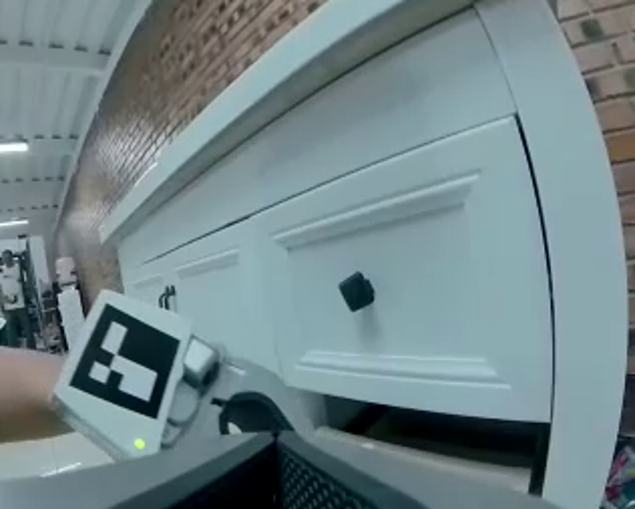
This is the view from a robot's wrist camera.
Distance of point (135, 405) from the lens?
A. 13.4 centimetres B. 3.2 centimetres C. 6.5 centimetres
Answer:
A
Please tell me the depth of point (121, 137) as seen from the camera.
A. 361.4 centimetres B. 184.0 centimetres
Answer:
B
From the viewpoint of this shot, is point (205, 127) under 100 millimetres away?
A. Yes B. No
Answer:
B
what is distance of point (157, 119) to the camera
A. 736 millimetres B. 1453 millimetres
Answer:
B
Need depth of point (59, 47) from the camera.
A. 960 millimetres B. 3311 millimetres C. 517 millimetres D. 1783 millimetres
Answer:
D
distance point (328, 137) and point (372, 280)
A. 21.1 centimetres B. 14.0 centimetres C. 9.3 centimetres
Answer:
B
